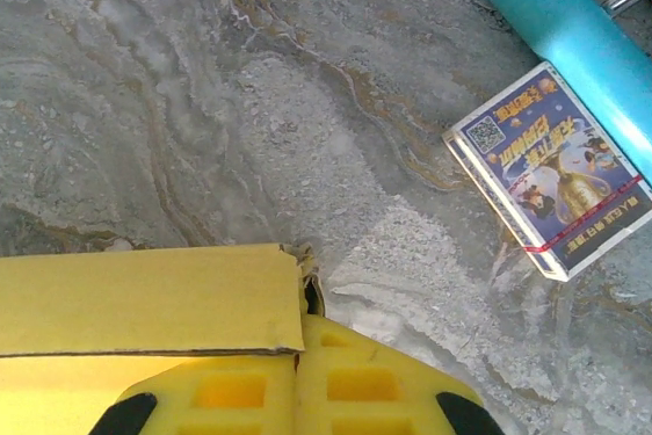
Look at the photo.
- If the gripper visits the card pack seen at [550, 167] and then comes home, is the homeward part of the trip rightward as seen from the wrist camera?
- no
- For a person standing where the camera is and facing the same way, which hand, right or left, is farther from the card pack seen at [550, 167]?
- left
